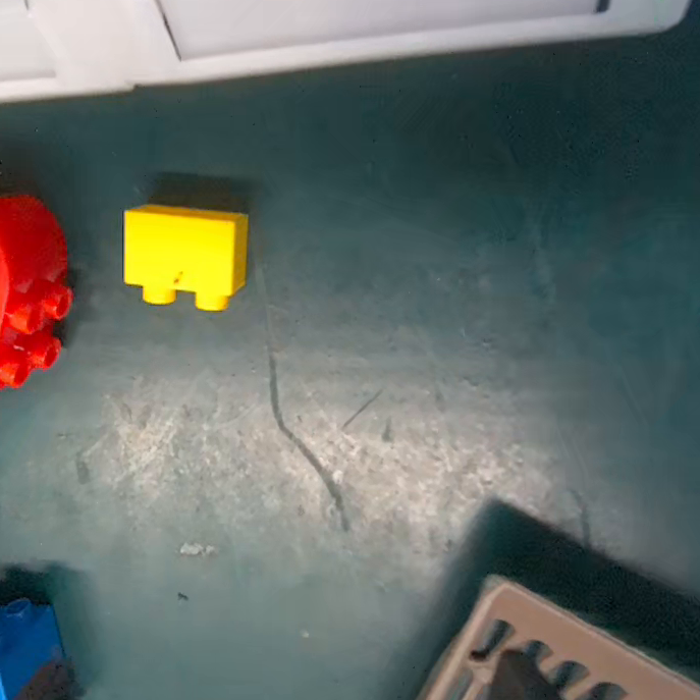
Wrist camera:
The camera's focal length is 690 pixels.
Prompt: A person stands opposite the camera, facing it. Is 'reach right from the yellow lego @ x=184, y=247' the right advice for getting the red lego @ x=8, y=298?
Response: yes

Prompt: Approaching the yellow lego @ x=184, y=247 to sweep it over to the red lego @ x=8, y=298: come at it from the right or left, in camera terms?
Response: right

